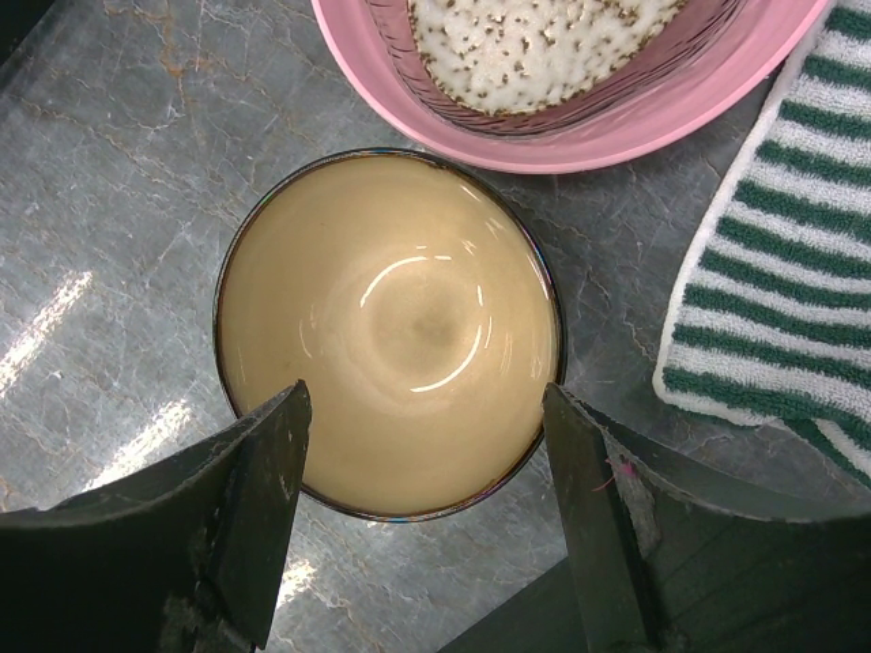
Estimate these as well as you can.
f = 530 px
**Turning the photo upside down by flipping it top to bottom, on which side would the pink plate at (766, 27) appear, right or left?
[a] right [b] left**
a

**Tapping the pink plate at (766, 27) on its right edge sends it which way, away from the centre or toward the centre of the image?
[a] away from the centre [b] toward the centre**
b

